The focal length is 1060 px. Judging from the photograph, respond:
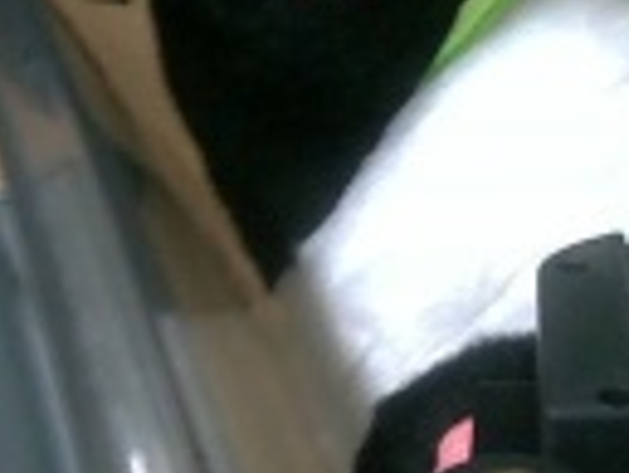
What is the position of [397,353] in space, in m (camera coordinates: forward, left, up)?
(0.140, -0.011, -0.015)

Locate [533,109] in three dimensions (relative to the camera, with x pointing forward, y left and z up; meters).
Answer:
(0.140, -0.030, 0.017)

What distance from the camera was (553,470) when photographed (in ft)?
0.234

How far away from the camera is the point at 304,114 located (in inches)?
5.94

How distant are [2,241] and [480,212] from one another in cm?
6.1

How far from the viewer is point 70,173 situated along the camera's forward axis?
132 mm

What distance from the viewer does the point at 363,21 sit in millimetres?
147

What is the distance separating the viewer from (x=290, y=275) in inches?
5.98

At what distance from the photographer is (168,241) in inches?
5.29

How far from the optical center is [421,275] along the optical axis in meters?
0.141

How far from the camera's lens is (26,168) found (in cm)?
13.4

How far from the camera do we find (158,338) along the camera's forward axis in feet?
0.391

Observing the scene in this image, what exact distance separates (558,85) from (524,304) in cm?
3.0

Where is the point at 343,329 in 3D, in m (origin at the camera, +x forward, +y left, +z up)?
(0.145, -0.004, -0.013)
